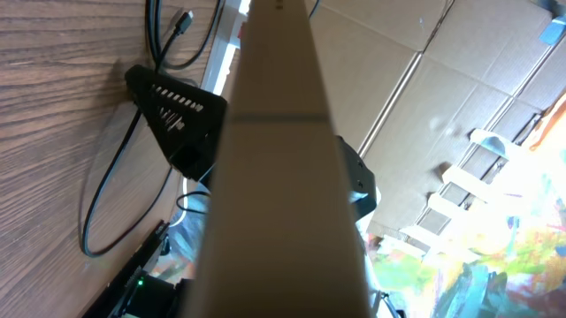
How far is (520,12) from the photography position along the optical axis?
757 millimetres

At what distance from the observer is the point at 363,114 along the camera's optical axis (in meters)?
0.901

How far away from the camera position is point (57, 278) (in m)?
0.281

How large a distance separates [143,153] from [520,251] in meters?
1.325

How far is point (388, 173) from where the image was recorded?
979 mm

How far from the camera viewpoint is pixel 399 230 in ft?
3.521

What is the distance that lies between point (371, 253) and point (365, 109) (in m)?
0.580

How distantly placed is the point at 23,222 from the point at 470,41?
3.264ft

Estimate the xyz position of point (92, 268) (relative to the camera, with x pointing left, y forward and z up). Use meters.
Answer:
(0.237, 0.352, -0.136)

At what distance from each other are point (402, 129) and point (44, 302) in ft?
2.991

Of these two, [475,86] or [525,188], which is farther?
[525,188]

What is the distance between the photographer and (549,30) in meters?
0.770

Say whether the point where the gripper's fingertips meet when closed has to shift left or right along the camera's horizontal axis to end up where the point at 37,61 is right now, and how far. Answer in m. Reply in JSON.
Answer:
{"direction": "left", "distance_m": 0.140}

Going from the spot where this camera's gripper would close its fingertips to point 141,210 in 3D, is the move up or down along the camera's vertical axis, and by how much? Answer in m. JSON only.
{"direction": "down", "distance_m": 0.046}

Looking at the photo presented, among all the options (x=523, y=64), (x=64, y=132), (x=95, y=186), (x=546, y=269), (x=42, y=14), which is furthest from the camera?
(x=546, y=269)

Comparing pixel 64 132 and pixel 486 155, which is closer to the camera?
pixel 64 132

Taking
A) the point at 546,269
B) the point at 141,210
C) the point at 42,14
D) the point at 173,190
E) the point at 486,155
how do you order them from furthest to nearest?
the point at 546,269 → the point at 486,155 → the point at 173,190 → the point at 141,210 → the point at 42,14

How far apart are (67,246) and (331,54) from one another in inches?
30.18

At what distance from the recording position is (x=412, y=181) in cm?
98.4

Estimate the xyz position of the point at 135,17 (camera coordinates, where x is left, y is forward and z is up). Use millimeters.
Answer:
(121, 232, 116)

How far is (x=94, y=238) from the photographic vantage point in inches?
12.79

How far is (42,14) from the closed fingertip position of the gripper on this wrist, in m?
0.182

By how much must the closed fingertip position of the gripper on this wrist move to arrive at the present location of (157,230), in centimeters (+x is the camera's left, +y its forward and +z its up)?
(24.9, 47.4, -10.9)

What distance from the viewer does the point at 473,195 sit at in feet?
3.240

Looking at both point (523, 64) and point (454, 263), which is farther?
point (454, 263)

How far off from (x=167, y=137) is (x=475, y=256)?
1.261m

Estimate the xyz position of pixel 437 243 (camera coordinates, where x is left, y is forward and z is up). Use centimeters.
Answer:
(-58.2, 108.2, -31.8)
